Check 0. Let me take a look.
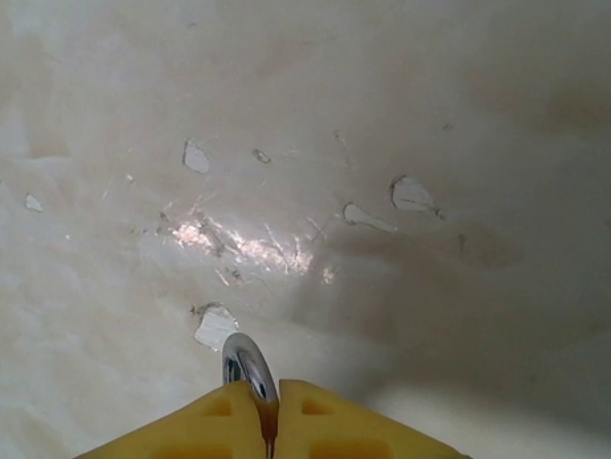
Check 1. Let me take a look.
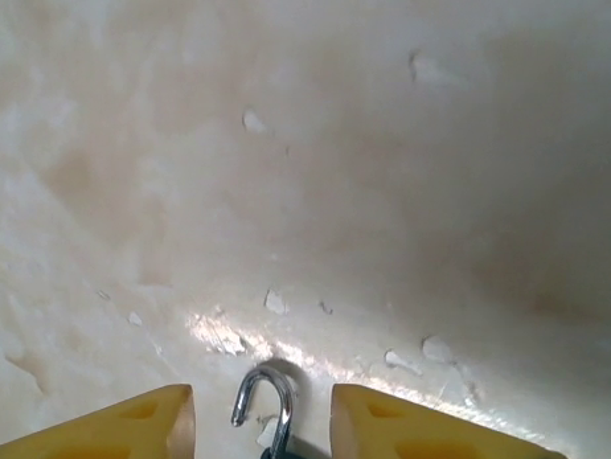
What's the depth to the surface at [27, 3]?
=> 18.7 centimeters
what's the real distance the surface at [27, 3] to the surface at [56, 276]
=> 10.5 centimeters
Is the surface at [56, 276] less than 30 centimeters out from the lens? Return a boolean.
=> true
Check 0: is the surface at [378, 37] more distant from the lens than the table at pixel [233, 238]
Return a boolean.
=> false
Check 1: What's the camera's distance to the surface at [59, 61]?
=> 18.3 centimeters
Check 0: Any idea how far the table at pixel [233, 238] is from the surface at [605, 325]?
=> 7.3 centimeters
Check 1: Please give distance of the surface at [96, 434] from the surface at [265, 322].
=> 9.1 centimeters
